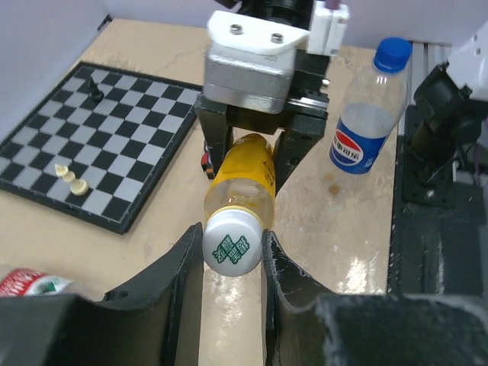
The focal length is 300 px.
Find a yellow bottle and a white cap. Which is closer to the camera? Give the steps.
Yellow bottle: pixel (239, 198), depth ≈ 15.9 cm
White cap: pixel (232, 232), depth ≈ 13.3 cm
Compare the depths: 13.3 < 15.9
Closer to the camera: white cap
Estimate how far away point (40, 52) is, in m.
0.63
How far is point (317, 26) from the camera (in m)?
0.13
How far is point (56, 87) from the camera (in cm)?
59.8
